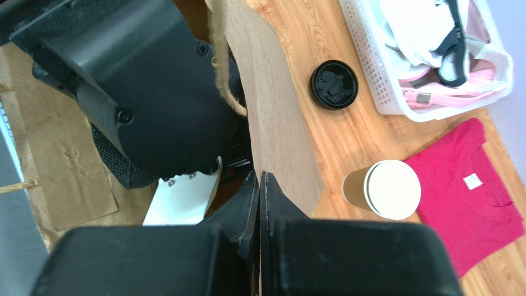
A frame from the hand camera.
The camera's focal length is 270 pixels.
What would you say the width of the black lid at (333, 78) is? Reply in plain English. For the black lid at (333, 78), the width is 0.089 meters.
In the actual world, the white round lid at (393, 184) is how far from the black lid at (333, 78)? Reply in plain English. The distance from the white round lid at (393, 184) to the black lid at (333, 78) is 0.220 meters.
